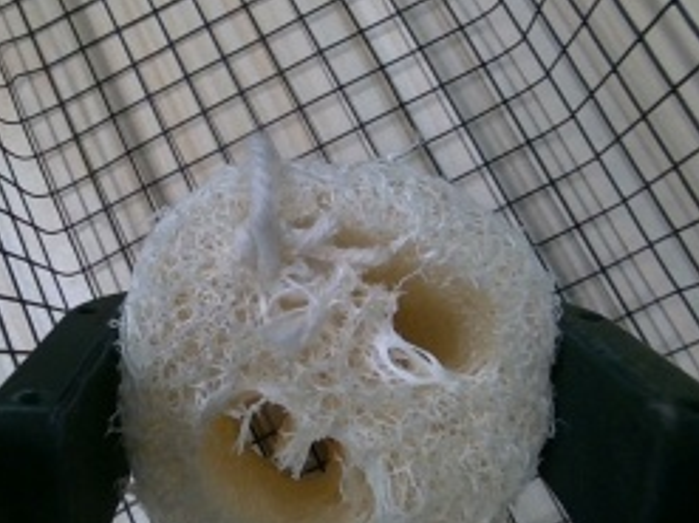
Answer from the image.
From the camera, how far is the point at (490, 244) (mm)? approximately 84 millimeters
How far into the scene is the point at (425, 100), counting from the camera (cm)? approximately 18.3 centimeters
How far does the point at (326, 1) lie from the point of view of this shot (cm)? approximately 18.9 centimeters
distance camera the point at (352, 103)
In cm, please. approximately 18.3 centimeters
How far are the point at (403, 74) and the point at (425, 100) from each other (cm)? approximately 1.0 centimeters
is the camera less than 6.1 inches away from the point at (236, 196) yes
